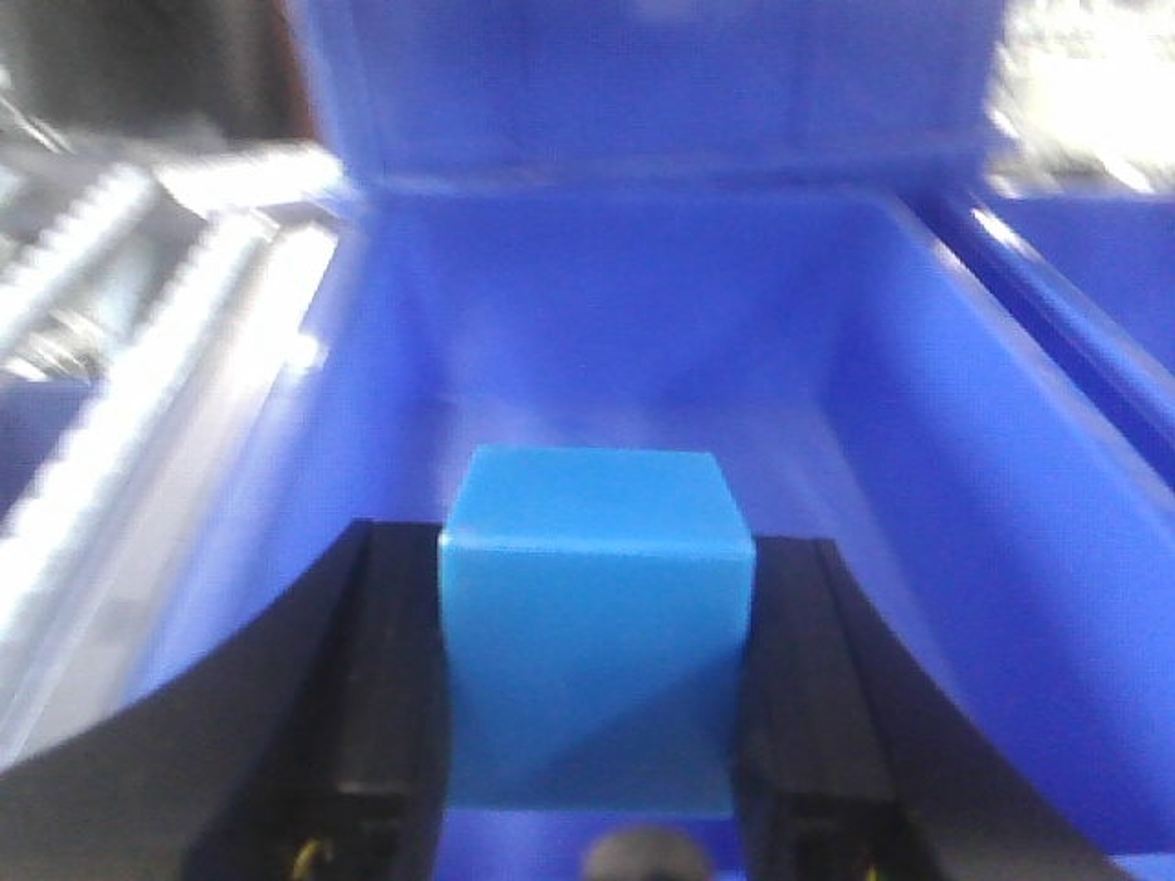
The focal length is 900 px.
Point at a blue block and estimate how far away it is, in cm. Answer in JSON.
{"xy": [597, 568], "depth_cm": 9.7}
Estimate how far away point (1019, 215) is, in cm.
60.9
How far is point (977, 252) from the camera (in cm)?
54.8
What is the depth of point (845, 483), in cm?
60.2
